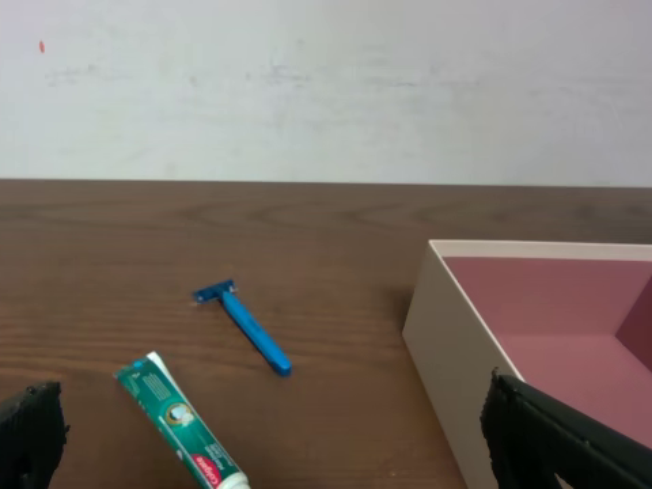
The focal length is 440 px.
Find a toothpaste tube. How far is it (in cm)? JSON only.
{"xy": [146, 379], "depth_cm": 29.8}
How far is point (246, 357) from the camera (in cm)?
33.8
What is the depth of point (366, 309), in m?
0.40
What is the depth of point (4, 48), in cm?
51.0
